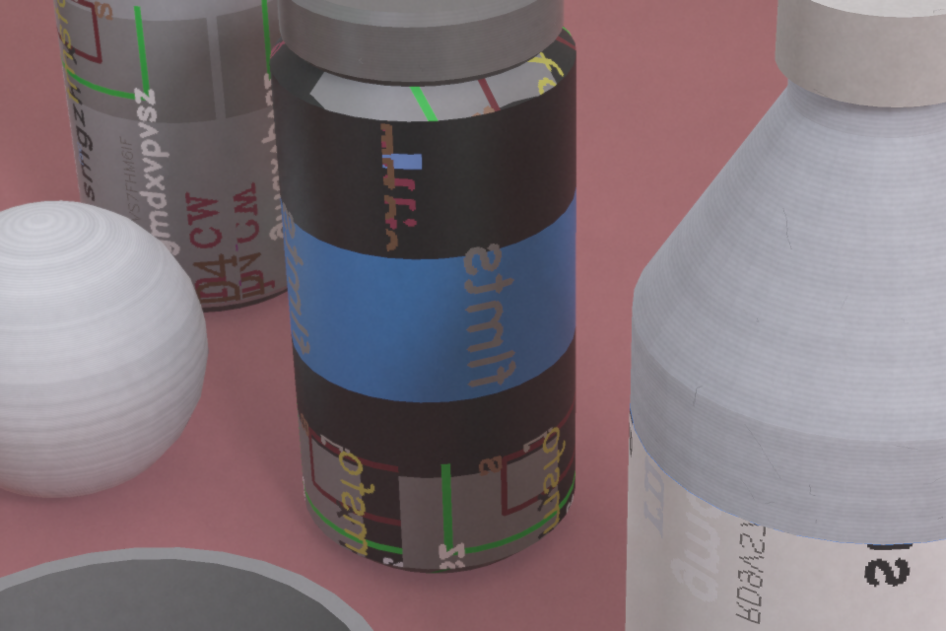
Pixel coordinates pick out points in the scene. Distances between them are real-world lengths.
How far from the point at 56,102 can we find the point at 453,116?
0.296 meters

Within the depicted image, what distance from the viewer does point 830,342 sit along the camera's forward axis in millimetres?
291

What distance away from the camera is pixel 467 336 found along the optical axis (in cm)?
42.6

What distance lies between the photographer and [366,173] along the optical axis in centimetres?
40.8

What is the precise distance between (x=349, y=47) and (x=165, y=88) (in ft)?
0.435

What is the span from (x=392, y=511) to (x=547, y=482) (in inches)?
1.35

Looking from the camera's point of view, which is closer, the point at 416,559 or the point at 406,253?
the point at 406,253

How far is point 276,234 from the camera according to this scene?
21.64 inches

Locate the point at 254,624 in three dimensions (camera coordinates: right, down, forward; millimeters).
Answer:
(-35, 49, 340)

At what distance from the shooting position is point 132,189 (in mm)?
538

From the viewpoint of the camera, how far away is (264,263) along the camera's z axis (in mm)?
551

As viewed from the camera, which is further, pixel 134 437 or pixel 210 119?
pixel 210 119

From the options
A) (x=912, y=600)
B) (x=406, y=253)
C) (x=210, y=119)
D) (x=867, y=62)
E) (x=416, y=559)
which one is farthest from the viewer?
(x=210, y=119)

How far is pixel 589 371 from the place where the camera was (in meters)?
0.530

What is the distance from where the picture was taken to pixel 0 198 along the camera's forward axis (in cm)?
61.4

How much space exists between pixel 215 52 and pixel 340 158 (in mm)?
119

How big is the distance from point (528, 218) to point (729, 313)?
124 mm

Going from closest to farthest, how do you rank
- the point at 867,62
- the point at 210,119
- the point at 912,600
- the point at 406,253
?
the point at 867,62 → the point at 912,600 → the point at 406,253 → the point at 210,119

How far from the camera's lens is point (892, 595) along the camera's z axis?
0.304 m

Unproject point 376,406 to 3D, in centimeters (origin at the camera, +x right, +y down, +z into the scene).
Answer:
(-2.0, 1.9, 43.6)

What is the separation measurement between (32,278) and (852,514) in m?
0.216

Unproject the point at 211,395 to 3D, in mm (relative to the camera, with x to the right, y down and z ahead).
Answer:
(-64, 20, 525)
